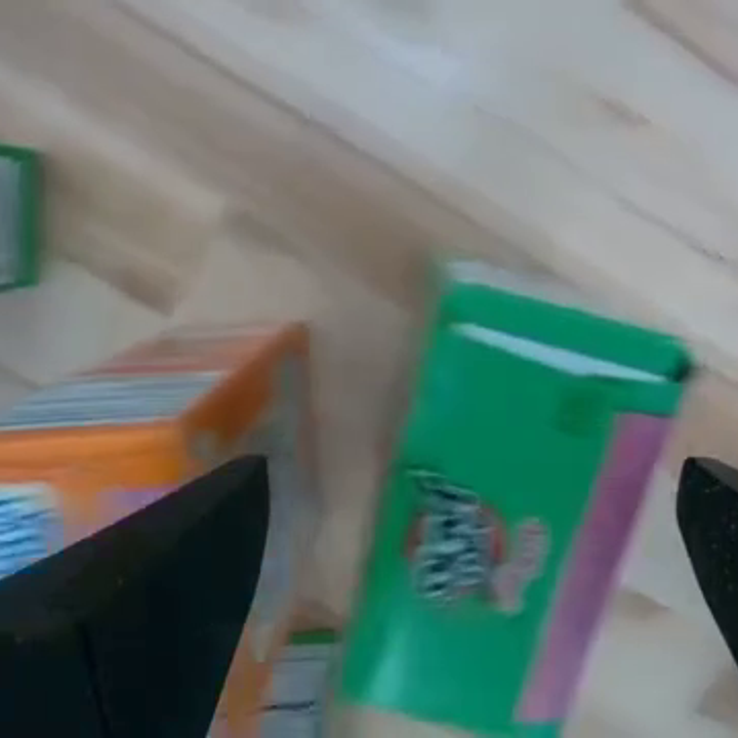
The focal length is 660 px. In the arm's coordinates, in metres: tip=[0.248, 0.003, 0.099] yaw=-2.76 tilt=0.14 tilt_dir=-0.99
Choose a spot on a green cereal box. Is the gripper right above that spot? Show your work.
Green cereal box: at (521, 511)
Going straight down, the gripper lands at: (480, 484)
Gap right in the image ≈ 0.006 m
Gap up in the image ≈ -0.003 m
Image right, in the arm's axes = (cos(yaw), sin(yaw)) = (cos(-2.76), sin(-2.76)) = (-0.928, -0.372)
Image up, in the arm's axes = (-sin(yaw), cos(yaw)) = (0.372, -0.928)
Move = gap right × image right + gap up × image up = 0.006 × (-0.928, -0.372) + (-0.003) × (0.372, -0.928) = (-0.007, 0.001) m
Goal = tip + move = (0.248, 0.003) + (-0.007, 0.001) = (0.241, 0.004) m
Distance to move = √((-0.007)² + 0.001²) = 0.007 m
Lined up (within 0.02 m)? 0.007 < 0.02, so yes
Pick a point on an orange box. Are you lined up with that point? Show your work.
Orange box: at (113, 462)
Going straight down, the gripper lands at: (480, 484)
Gap right in the image ≈ -0.059 m
Gap up in the image ≈ 0.004 m
Image right, in the arm's axes = (cos(yaw), sin(yaw)) = (cos(-2.76), sin(-2.76)) = (-0.928, -0.372)
Image up, in the arm's axes = (-sin(yaw), cos(yaw)) = (0.372, -0.928)
Move = gap right × image right + gap up × image up = -0.059 × (-0.928, -0.372) + 0.004 × (0.372, -0.928) = (0.056, 0.018) m
Goal = tip + move = (0.248, 0.003) + (0.056, 0.018) = (0.304, 0.021) m
Distance to move = √(0.056² + 0.018²) = 0.059 m
Lined up (within 0.02 m)? 0.059 ≥ 0.02, so no
